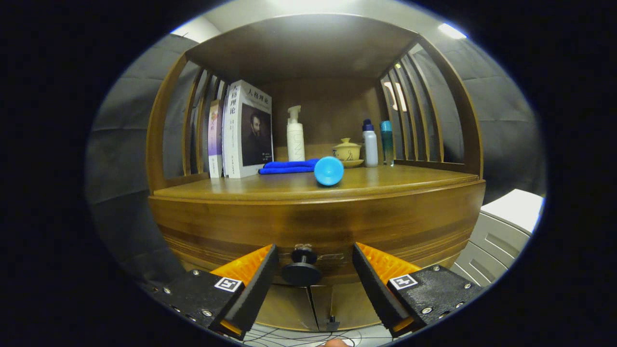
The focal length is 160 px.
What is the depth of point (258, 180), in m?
0.26
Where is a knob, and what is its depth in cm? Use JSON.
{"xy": [301, 273], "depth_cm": 11.3}
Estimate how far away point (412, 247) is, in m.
0.14
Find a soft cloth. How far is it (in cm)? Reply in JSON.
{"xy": [275, 166], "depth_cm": 35.8}
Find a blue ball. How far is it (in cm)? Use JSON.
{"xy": [328, 166], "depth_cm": 16.5}
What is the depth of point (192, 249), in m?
0.16
